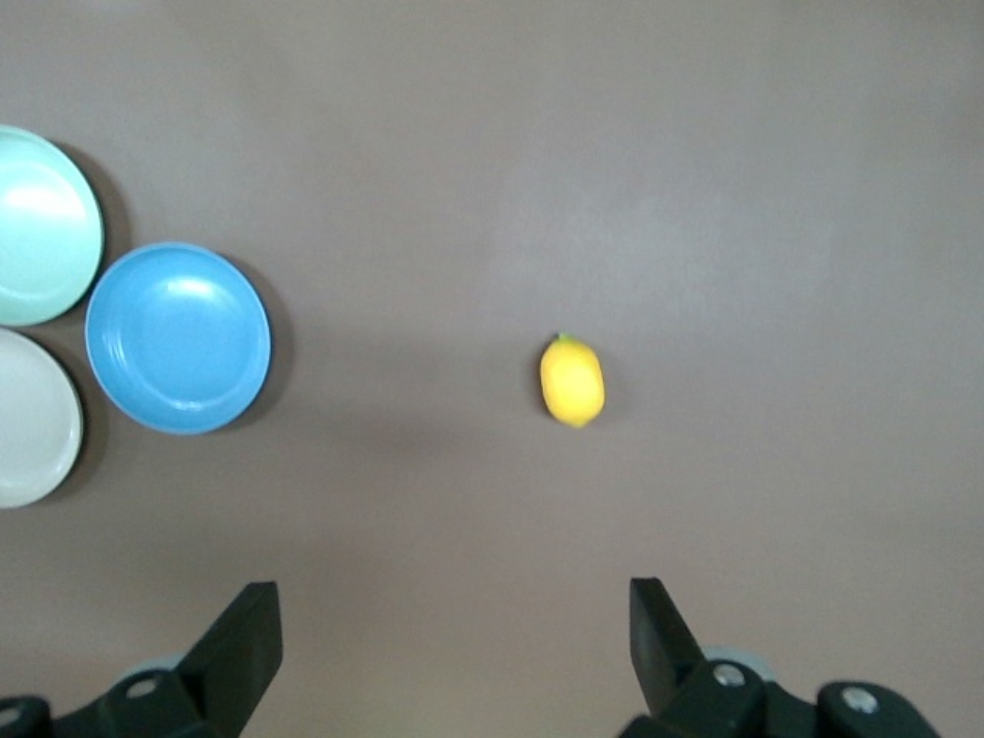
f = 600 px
need width of the blue plate at 176,319
a. 10.7 centimetres b. 19.5 centimetres
-> b
wondering how long the lemon is
a. 8.9 centimetres b. 5.0 centimetres
-> a
is the lemon over 10 centimetres wide
a. Yes b. No
-> b
I want to know how far the blue plate at 176,319 is from the camera.
a. 242.1 centimetres b. 123.0 centimetres c. 62.5 centimetres
-> c
Along the viewing direction, how far away is the mint-green plate at 49,208?
a. 7.9 centimetres b. 31.1 centimetres c. 15.6 centimetres d. 61.9 centimetres
-> d
